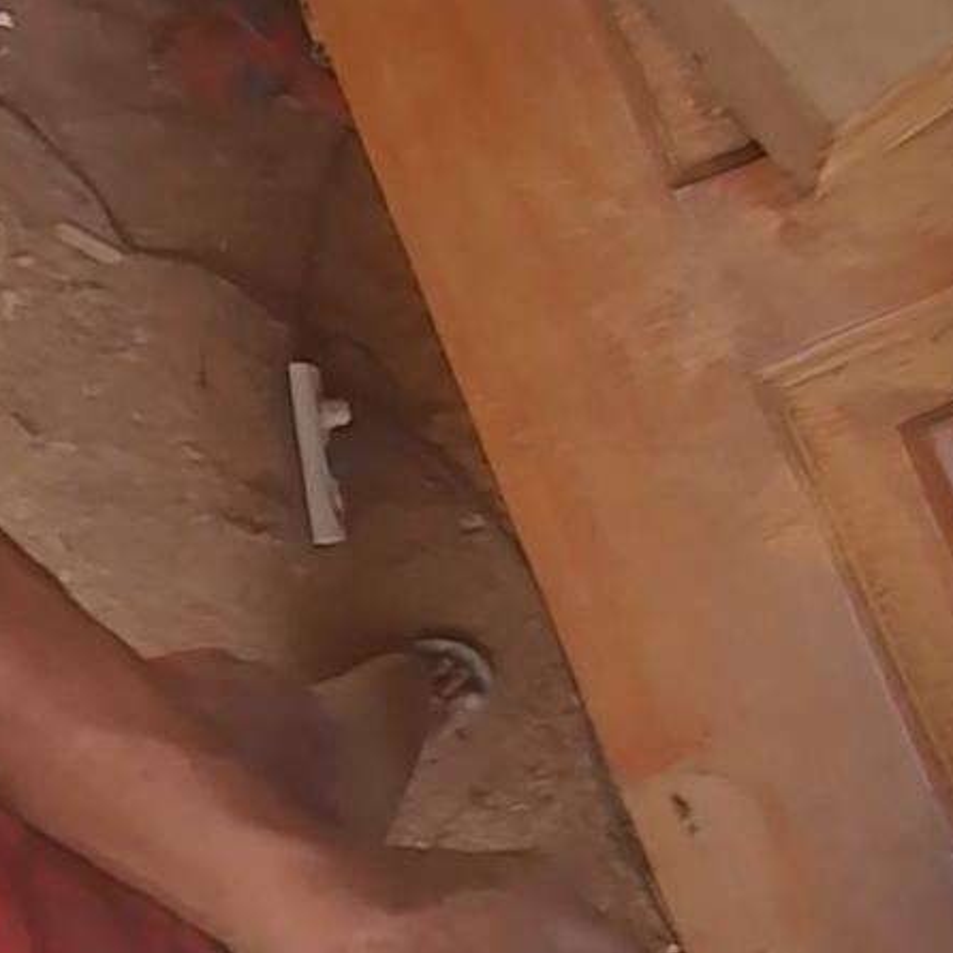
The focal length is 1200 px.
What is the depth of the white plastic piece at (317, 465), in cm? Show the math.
Edge pixels: (310, 361), (334, 546)
Real span ≈ 19.6 cm
Span in pixels = √((334 - 310)² + (546 - 361)²) = 187 px
Distance = focal length · real span / span in pixels = 1200 · 19.6 / 187 = 125.8 cm
